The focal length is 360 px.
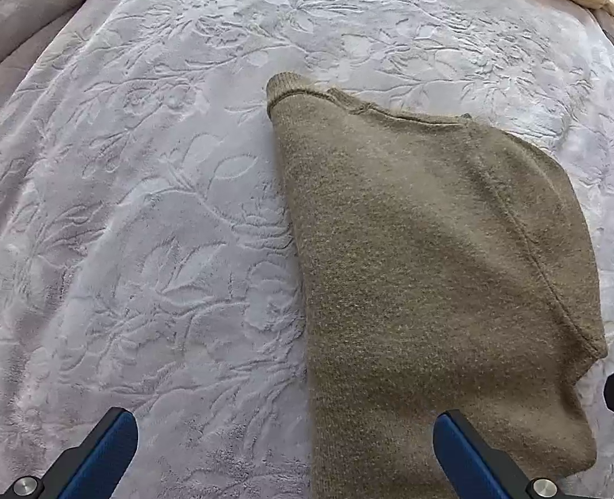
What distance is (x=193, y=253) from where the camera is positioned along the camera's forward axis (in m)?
0.24

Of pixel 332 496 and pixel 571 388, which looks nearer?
pixel 332 496

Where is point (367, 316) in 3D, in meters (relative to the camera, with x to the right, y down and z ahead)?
(0.031, 0.033, 0.176)

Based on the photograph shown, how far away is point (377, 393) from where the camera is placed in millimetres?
166

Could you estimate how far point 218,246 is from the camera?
0.784 feet

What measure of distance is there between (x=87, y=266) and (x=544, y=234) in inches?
13.02

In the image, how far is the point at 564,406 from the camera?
18.9cm

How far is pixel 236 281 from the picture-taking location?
9.10 inches

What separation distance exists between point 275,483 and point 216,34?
0.40 metres

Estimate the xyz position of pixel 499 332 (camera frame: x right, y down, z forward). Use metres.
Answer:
(0.118, 0.046, 0.189)

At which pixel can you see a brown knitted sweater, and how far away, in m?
(428, 284), 0.191 m

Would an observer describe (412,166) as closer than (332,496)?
No

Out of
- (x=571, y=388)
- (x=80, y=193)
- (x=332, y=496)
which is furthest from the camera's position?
(x=80, y=193)

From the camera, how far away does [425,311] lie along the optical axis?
0.18 metres

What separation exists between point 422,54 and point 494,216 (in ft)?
0.69

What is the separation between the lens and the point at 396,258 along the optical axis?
191 mm

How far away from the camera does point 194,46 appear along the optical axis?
302 mm

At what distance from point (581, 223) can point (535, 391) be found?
14.1cm

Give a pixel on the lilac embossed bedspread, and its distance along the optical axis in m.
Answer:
(119, 237), 0.236 m
